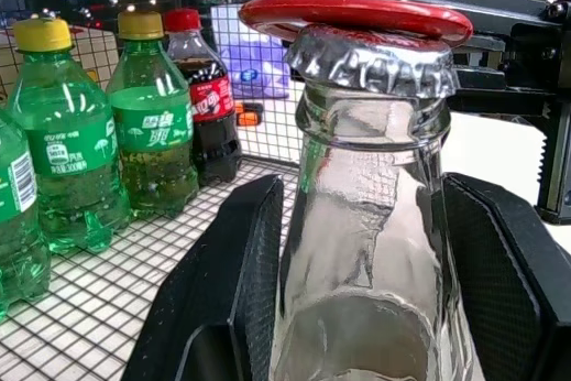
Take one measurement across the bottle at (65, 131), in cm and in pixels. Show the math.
True size: about 16.0 cm
Edge pixels: (34, 19), (99, 251)
Size in pixels = sqrt((99 - 34)^2 + (251 - 19)^2) = 241 px
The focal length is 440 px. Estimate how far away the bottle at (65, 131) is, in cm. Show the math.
Depth = focal length * true size / size in pixels = 440 * 16.0 / 241 = 29.2 cm
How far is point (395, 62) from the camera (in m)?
0.074
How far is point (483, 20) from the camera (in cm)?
12.7
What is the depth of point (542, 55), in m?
0.142
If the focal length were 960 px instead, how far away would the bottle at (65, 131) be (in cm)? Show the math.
Depth = focal length * true size / size in pixels = 960 * 16.0 / 241 = 63.7 cm
